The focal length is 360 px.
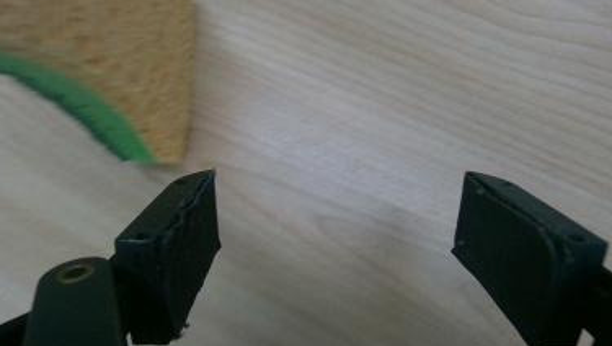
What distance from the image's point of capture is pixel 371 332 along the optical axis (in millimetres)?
130

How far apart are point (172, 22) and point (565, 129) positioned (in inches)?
6.24

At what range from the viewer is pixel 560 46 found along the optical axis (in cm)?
14.9

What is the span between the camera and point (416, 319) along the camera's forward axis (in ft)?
0.428

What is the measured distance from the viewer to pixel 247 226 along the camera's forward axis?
13.8 centimetres

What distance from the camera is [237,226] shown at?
138 mm

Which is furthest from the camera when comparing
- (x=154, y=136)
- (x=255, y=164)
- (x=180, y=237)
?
(x=255, y=164)

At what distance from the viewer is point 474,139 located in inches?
5.63

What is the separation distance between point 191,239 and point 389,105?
9.9cm

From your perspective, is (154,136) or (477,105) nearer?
(154,136)

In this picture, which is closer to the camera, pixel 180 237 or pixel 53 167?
pixel 180 237

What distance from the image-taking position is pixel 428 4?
0.506ft

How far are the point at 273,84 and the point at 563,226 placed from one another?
11.3 cm

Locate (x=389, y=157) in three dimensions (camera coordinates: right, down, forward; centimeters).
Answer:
(3.3, -0.6, 14.2)

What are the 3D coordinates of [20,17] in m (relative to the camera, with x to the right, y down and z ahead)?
(-0.054, -0.030, 0.067)

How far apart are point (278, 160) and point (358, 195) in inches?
1.36

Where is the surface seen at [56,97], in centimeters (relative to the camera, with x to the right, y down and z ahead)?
(-6.3, -1.9, 8.8)

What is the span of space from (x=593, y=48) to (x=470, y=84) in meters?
0.056

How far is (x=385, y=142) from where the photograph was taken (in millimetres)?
143

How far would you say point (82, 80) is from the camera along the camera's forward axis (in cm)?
8.6

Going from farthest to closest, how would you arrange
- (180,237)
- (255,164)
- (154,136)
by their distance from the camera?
(255,164), (154,136), (180,237)

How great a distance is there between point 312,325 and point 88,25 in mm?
116
